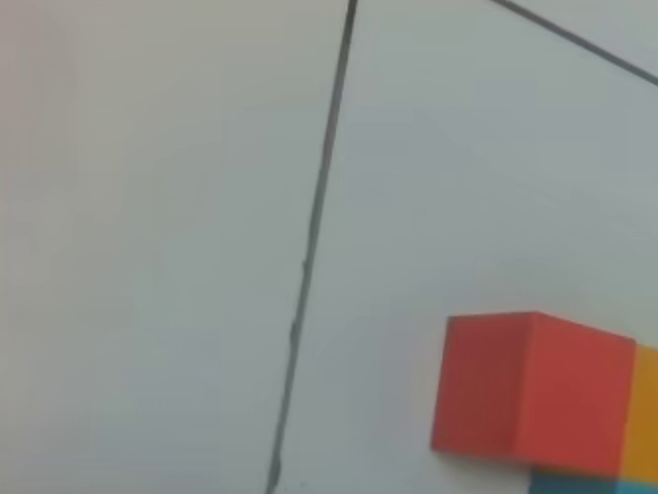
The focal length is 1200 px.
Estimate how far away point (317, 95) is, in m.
0.326
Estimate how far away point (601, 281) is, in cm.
39.5
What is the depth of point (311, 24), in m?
0.324
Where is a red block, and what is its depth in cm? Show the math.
Position in the image: (534, 386)
Opposite edges: (440, 375), (628, 403)
Span in pixels = √((628 - 440)² + (403 - 375)²) = 190 px
Real span ≈ 5.5 cm
Depth = focal length × real span / span in pixels = 1200 × 5.5 / 190 = 34.7 cm
